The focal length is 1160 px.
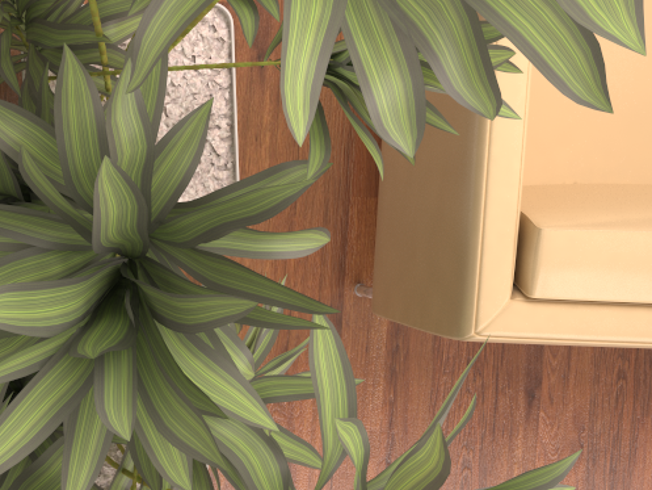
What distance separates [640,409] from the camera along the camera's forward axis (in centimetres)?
291

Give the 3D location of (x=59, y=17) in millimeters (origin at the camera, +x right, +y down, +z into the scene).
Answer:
(-492, -419, 2139)

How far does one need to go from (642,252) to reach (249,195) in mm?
864

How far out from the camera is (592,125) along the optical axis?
2420 millimetres

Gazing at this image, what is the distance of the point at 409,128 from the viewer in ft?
4.09

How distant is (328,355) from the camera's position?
4.85 feet

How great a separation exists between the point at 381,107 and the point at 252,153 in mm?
1498

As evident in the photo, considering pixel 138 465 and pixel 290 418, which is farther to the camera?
pixel 290 418

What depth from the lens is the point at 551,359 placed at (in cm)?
286

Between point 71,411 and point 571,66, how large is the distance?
0.62 metres

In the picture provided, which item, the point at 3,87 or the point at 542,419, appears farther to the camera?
the point at 542,419

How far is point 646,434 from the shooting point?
9.57 ft

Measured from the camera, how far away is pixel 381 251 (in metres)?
2.51

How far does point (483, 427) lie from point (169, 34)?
189 cm

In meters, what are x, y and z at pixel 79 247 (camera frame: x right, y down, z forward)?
(-0.32, 0.00, 1.50)

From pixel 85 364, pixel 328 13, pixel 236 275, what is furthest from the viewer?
pixel 236 275

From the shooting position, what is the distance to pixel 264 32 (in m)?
2.69

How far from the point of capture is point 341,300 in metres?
2.74

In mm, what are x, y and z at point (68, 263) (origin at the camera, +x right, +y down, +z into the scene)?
(-339, 23, 1508)

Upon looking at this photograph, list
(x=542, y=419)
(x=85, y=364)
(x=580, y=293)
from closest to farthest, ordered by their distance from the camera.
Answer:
(x=85, y=364) → (x=580, y=293) → (x=542, y=419)

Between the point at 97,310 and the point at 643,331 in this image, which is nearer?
the point at 97,310

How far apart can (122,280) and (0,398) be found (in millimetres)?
239

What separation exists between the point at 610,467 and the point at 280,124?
117cm
